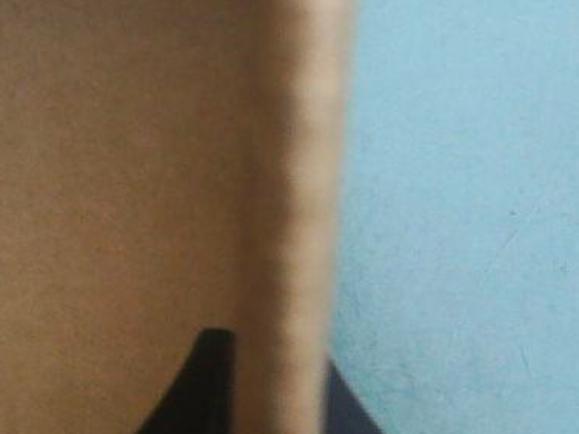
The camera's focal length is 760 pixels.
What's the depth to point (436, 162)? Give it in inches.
About 11.9 in
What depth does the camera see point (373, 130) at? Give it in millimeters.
About 306 mm
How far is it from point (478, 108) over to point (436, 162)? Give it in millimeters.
About 28 mm
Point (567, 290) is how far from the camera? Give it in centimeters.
About 28.9 cm
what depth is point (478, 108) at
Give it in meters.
About 0.307 m
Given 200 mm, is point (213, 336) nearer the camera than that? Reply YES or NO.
YES
